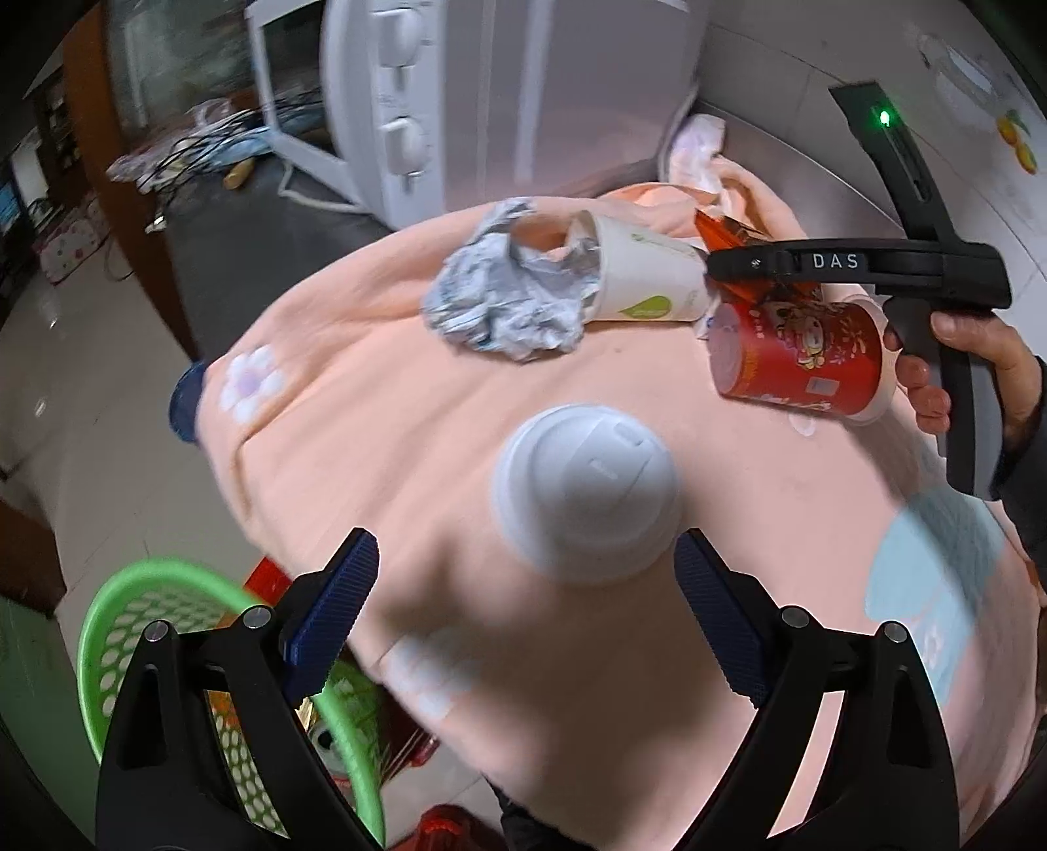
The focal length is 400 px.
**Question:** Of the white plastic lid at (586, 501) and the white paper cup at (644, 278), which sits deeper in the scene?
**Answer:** It's the white paper cup.

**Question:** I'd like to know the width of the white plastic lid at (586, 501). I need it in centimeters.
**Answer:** It measures about 8.7 cm.

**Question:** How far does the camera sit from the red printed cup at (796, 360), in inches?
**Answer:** Roughly 7.3 in.

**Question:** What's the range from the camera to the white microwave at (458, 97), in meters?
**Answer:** The depth is 0.157 m.

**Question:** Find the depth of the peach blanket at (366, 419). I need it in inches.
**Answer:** Somewhere near 7.7 in.

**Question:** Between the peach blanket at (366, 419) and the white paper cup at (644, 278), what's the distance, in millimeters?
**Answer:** Roughly 167 mm in a straight line.

